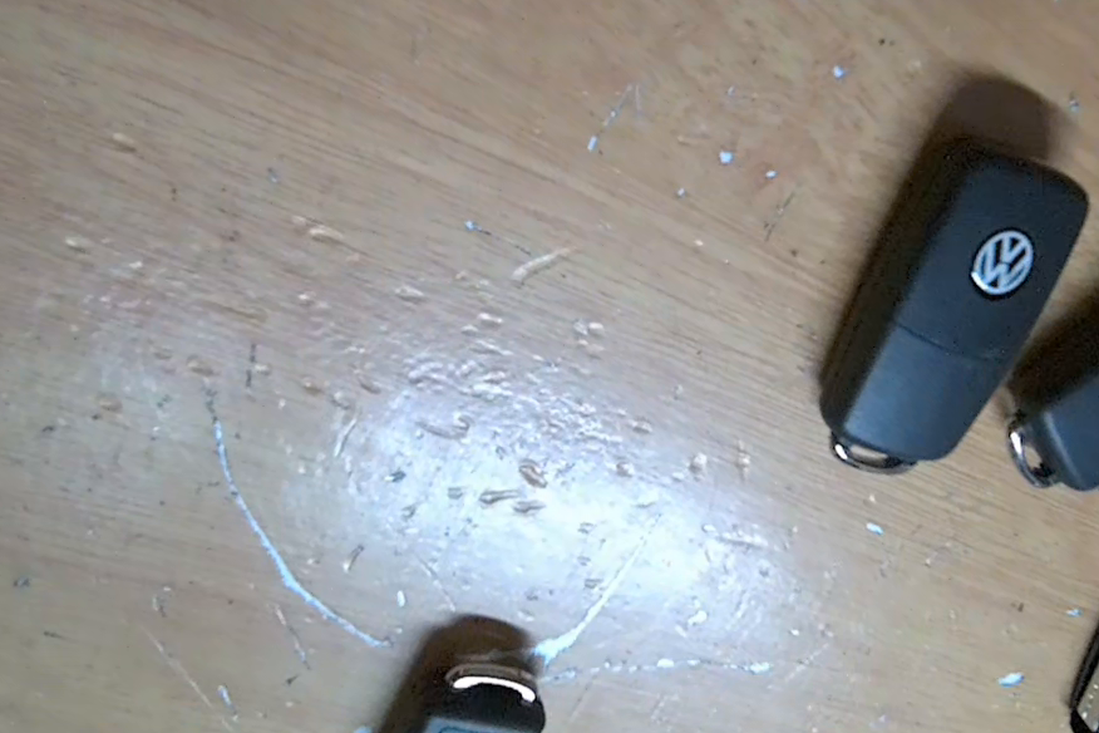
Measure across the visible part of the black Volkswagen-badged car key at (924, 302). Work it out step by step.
True size ≈ 3.5 cm
Edges: (864, 271), (1017, 352)
Size in pixels = √((1017 − 864)² + (352 − 271)²) = 173 px
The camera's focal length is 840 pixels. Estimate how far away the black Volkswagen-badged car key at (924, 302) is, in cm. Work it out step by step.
Depth = focal length × true size ÷ size in pixels = 840 × 3.5 ÷ 173 = 17.0 cm
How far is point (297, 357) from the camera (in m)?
0.166
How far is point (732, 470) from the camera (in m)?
0.195
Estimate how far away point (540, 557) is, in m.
0.196
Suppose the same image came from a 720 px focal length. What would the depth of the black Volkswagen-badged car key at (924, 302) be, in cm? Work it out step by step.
Depth = focal length × true size ÷ size in pixels = 720 × 3.5 ÷ 173 = 14.6 cm
